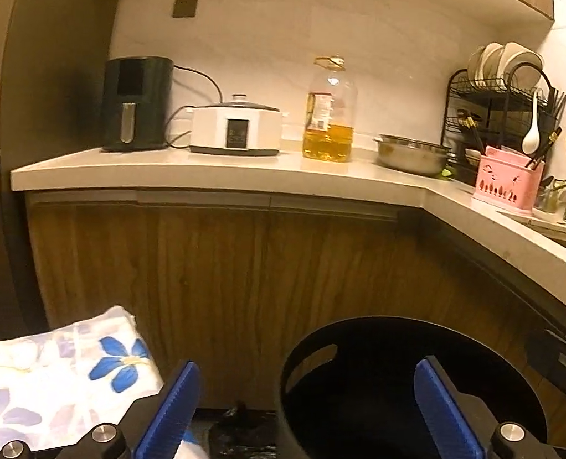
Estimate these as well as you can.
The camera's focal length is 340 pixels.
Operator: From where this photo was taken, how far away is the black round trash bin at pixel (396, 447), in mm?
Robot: 350 millimetres
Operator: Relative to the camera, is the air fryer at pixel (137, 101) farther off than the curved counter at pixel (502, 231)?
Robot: Yes
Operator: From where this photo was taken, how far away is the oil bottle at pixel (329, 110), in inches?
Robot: 39.3 inches
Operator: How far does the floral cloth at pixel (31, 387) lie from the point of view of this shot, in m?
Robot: 0.264 metres
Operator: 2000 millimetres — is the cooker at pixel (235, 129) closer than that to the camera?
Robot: Yes
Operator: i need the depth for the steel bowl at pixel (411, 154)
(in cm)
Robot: 104.2 centimetres
